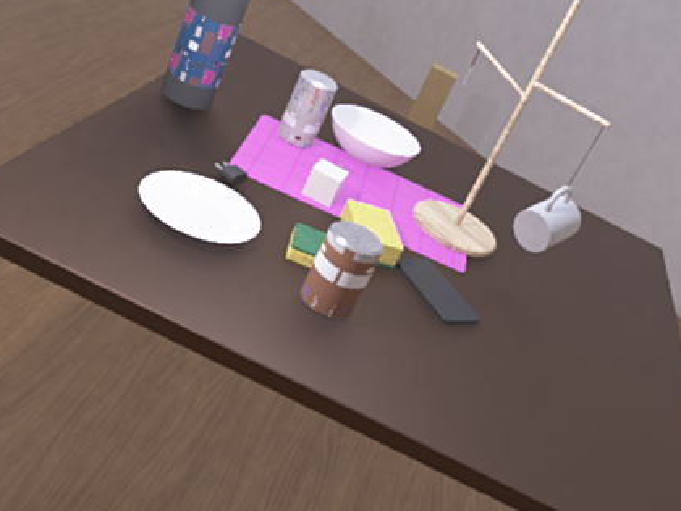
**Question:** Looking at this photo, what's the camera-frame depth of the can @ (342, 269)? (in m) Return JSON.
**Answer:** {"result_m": 1.15}

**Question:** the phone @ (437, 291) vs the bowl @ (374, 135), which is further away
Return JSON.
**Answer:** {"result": "bowl"}

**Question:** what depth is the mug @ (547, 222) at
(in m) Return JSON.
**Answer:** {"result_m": 1.41}

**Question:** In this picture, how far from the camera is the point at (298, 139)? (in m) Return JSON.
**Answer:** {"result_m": 1.59}

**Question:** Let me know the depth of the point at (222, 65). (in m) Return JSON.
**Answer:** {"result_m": 1.55}

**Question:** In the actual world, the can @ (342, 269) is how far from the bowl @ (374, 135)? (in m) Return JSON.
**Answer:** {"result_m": 0.65}

